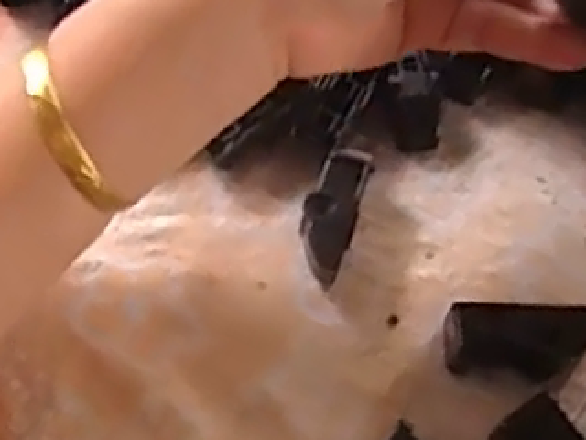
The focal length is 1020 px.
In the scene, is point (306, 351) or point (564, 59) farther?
point (306, 351)

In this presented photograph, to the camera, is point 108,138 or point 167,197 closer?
point 108,138

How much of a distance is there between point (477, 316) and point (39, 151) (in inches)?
5.78

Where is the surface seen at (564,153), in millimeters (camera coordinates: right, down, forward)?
(98, -24, 376)

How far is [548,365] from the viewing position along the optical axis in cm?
33.5

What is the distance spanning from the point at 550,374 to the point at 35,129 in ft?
0.592

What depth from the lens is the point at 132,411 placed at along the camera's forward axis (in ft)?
1.071

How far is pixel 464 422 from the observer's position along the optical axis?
1.105ft

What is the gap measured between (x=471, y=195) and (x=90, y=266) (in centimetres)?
13.6

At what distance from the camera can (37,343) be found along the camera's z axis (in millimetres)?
338

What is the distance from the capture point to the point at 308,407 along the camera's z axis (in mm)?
332

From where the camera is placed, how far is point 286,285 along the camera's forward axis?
13.73 inches

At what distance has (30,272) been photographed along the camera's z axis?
0.307m

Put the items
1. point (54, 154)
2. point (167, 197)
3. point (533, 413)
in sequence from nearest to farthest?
point (54, 154) < point (533, 413) < point (167, 197)

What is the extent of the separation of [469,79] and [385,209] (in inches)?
2.43

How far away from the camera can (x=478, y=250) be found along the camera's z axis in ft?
1.177

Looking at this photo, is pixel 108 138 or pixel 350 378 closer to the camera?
pixel 108 138

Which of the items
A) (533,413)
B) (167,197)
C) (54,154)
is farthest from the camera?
(167,197)

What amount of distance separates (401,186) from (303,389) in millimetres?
82

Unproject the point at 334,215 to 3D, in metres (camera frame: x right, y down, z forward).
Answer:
(0.014, -0.002, 0.345)

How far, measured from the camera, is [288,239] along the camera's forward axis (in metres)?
0.356

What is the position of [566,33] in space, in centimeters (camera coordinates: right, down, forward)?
(7.9, -5.4, 29.7)

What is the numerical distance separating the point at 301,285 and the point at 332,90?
0.229 feet
